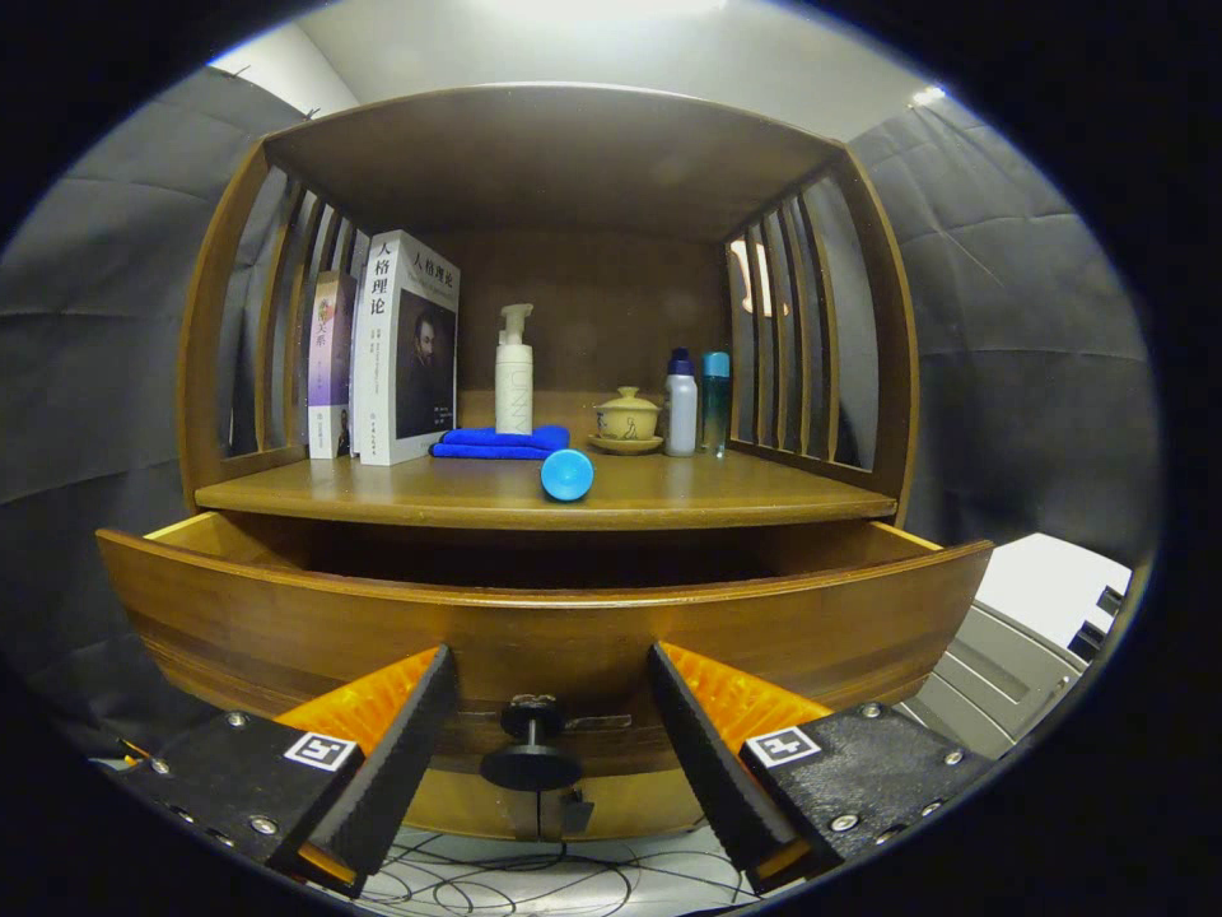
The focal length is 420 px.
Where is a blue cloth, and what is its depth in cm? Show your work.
Pixel: (470, 443)
Edges: (433, 446), (568, 441)
Size in pixels = sqrt((568 - 433)^2 + (446 - 441)^2) = 135 px
Actual size: about 14.2 cm
Distance from the camera = focal length * actual size / size in pixels = 420 * 14.2 / 135 = 44.2 cm
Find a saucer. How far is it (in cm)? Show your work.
Pixel: (629, 447)
Edges: (589, 444), (661, 445)
Size in pixels = sqrt((661 - 589)^2 + (445 - 444)^2) = 72 px
Actual size: about 8.1 cm
Distance from the camera = focal length * actual size / size in pixels = 420 * 8.1 / 72 = 47.2 cm
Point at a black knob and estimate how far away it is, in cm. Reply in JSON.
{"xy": [527, 768], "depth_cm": 10.3}
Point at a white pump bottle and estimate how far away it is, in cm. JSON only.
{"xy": [516, 361], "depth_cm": 45.3}
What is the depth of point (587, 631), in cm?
14.1
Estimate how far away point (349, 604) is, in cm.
14.0
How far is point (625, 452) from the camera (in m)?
0.466
